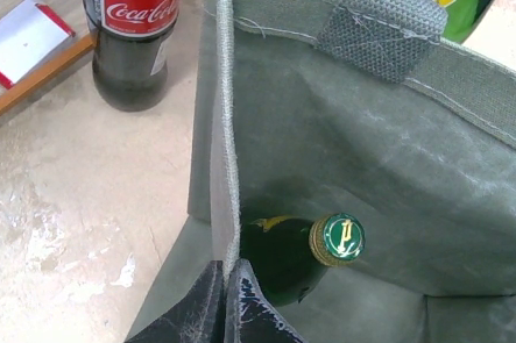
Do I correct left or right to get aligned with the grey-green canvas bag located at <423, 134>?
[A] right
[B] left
[A]
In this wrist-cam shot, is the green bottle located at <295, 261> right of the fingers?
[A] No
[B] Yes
[B]
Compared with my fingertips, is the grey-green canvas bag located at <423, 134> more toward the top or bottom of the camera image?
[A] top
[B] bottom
[A]
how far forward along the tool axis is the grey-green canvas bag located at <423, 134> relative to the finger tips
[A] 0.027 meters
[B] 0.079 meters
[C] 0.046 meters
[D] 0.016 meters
[B]
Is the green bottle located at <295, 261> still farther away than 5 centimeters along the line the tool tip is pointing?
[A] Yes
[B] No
[A]
